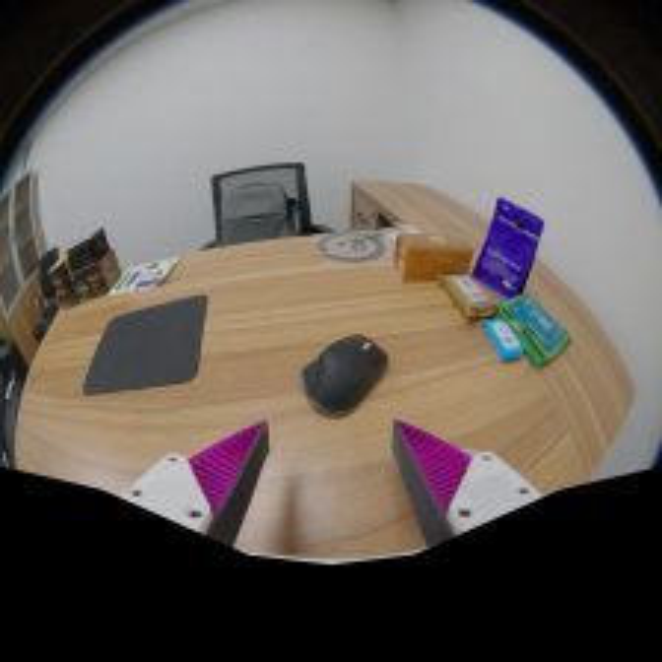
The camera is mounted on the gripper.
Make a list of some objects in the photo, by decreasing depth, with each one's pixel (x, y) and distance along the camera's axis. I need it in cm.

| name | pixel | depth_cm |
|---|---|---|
| black mesh office chair | [258, 202] | 89.7 |
| orange wooden box | [418, 255] | 44.9 |
| purple pouch | [503, 264] | 43.7 |
| brown snack package | [474, 299] | 39.2 |
| black mouse pad | [161, 344] | 35.8 |
| blue small packet | [500, 335] | 34.7 |
| blue small packet | [548, 329] | 33.9 |
| green packet | [542, 335] | 33.3 |
| black computer mouse | [347, 370] | 28.4 |

